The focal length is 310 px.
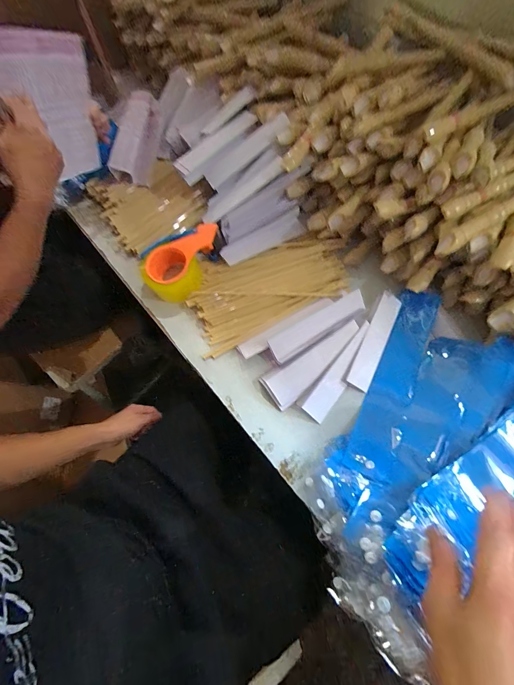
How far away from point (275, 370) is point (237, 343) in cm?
8.7

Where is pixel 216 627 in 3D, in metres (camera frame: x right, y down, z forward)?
(-0.050, 0.356, 0.382)

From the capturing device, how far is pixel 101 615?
1.188ft

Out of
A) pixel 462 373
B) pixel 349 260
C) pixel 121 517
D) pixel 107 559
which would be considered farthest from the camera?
pixel 349 260

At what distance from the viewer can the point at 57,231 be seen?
725mm

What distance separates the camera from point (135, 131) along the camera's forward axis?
2.215 feet

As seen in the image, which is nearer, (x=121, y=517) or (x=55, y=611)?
(x=55, y=611)

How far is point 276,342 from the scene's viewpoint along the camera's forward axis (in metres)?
0.517

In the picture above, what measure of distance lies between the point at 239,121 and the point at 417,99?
0.333 meters

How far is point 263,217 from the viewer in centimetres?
61.8

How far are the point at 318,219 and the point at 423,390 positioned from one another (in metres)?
0.370

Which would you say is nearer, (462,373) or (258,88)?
(462,373)

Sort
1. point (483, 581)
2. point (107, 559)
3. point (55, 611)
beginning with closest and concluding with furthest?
point (483, 581) < point (55, 611) < point (107, 559)

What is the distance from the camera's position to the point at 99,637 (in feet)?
1.148

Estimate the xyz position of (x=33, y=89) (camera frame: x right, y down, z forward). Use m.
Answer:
(-0.339, -0.385, 0.465)

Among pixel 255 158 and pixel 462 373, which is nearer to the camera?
pixel 462 373

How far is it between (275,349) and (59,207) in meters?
0.623

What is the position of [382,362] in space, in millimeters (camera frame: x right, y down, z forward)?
(216, 35, 526)

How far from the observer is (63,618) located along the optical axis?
1.140 feet

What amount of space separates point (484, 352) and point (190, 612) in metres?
0.571

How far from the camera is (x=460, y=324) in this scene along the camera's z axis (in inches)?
20.84

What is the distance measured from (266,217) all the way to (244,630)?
659 millimetres

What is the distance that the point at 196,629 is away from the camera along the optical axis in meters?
0.378
